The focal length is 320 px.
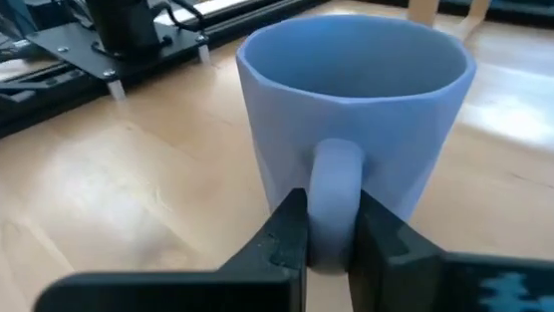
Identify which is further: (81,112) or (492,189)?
(81,112)

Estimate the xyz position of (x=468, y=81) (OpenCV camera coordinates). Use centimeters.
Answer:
(6.3, -2.4, 10.2)

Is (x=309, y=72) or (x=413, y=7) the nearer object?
(x=309, y=72)

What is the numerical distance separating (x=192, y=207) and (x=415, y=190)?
5.14 inches

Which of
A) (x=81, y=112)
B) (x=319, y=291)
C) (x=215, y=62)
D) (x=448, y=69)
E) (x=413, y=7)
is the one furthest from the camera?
(x=215, y=62)

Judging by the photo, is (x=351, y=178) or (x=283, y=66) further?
(x=283, y=66)

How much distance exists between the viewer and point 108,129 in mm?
277

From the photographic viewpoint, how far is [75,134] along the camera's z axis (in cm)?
27.6

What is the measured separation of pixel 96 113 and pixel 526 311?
1.093 ft

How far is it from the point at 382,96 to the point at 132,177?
6.74 inches

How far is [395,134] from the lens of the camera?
0.093 meters

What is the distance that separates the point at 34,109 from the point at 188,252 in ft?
0.730

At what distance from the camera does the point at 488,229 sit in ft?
0.547

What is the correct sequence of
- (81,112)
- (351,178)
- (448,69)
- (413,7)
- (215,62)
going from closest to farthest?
(351,178) < (448,69) < (413,7) < (81,112) < (215,62)

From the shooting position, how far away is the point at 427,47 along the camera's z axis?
0.137 m

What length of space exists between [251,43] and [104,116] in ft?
0.702

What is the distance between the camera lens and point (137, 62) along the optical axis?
12.65 inches

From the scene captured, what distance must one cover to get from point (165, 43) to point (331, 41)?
247 millimetres

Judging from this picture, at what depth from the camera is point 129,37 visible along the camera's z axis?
0.322 m

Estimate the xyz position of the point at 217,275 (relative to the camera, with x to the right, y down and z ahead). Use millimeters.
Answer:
(-6, 13, 36)

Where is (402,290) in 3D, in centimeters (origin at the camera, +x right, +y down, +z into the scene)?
(2.3, 2.4, 5.8)

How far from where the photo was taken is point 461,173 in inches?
7.89

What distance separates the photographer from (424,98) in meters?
0.090
